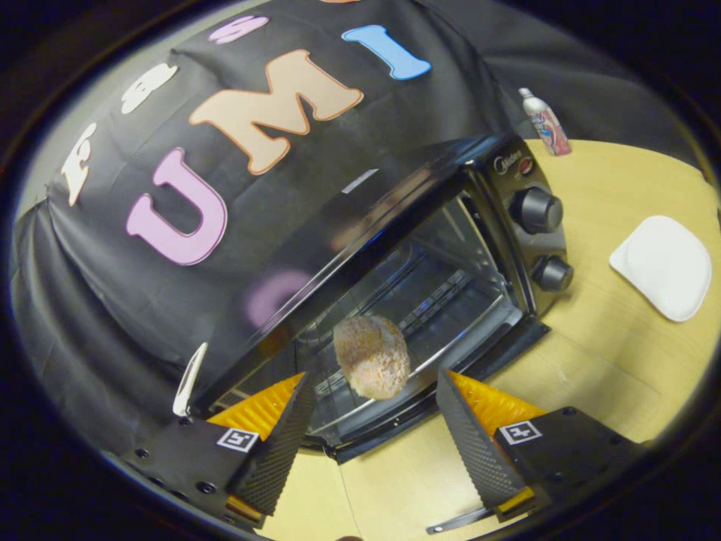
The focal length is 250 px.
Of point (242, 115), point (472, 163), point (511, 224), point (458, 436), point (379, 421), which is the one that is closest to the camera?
point (458, 436)

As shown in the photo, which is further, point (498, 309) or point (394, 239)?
point (498, 309)

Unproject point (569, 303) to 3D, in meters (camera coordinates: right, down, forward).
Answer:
(0.213, 0.036, 0.182)

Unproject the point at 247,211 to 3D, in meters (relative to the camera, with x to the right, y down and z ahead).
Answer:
(-0.276, -0.166, 0.540)

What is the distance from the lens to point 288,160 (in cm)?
51.0

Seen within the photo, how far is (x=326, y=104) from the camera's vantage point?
462mm

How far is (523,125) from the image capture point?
590 millimetres

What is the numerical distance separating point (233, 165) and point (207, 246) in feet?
0.80

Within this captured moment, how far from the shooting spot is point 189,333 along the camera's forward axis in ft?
2.03

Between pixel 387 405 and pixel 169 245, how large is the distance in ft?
2.19

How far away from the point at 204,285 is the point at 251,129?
1.564 feet

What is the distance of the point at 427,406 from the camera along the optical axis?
0.18 m

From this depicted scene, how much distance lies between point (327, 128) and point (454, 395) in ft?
2.04

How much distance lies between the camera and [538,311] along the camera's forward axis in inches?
7.02

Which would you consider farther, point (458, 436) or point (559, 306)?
point (559, 306)

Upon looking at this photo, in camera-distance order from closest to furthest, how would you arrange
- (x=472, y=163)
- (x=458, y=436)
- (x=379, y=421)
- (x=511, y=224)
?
(x=458, y=436) → (x=472, y=163) → (x=511, y=224) → (x=379, y=421)

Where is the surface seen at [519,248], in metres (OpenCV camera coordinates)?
(0.107, -0.019, 0.142)

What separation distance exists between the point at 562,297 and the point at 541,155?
0.49 meters

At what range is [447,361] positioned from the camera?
20.1cm

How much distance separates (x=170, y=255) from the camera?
0.52 meters

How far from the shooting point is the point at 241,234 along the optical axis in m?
0.56

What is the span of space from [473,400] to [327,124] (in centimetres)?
63.4

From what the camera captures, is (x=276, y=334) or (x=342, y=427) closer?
(x=276, y=334)
